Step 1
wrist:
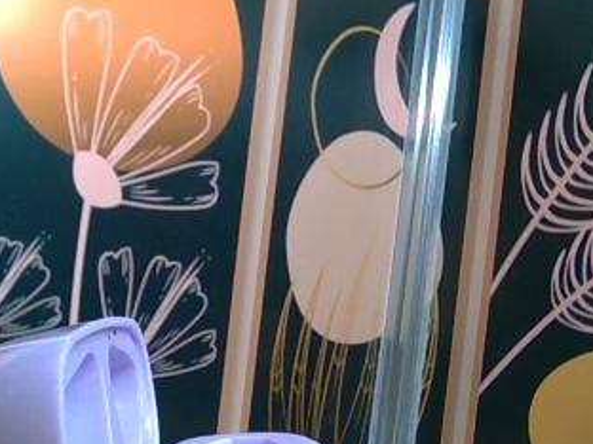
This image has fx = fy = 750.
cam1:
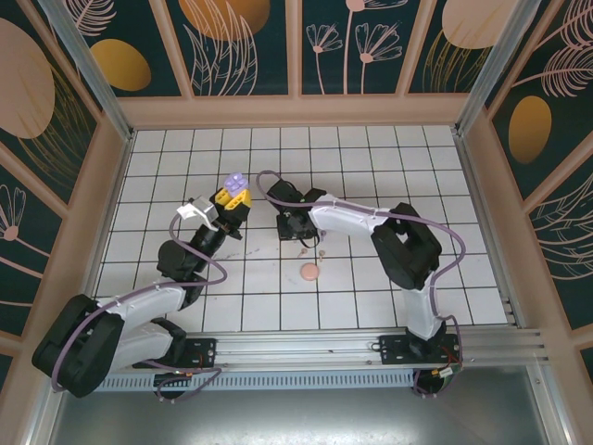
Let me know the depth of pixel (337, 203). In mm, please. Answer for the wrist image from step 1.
868
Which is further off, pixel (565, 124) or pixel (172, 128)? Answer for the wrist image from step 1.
pixel (565, 124)
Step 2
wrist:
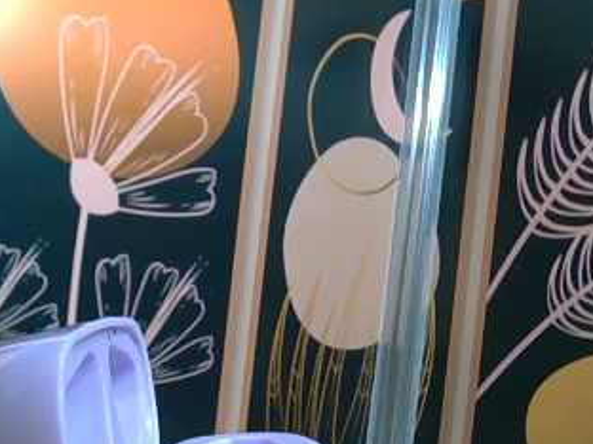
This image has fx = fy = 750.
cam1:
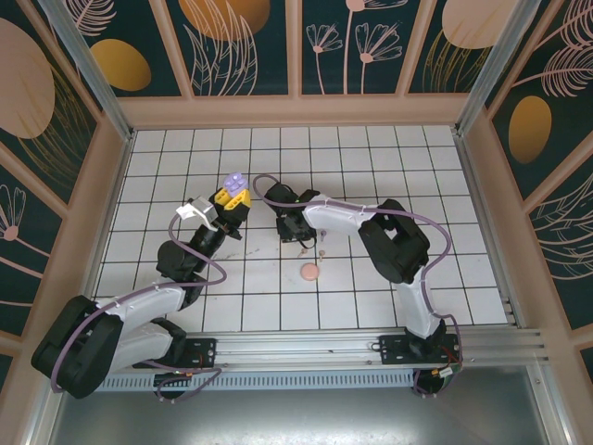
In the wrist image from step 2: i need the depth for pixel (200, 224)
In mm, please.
731
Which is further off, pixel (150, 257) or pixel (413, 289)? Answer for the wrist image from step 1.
pixel (413, 289)
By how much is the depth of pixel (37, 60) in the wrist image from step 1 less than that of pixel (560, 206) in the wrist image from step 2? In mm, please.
244
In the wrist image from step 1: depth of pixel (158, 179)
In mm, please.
691
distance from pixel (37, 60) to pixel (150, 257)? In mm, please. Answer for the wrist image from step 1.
198
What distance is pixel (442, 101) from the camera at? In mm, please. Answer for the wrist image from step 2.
953
